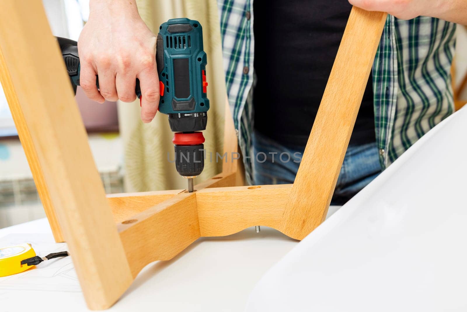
the wooden chair leg near (x=332, y=125) how wide
Report lengths in cm. 4 cm
Okay, and how long is the drill handle in cm? 13 cm
Let me know the length of the drill chuck. Report lengths in cm. 6 cm
How far off is the wooden chair leg near (x=332, y=125) from the drill handle near (x=76, y=67) in cm? 34 cm
Which one is deeper in the image, the drill chuck or the blue jeans? The blue jeans
Not the length, the width: how wide is the drill chuck in cm? 4 cm
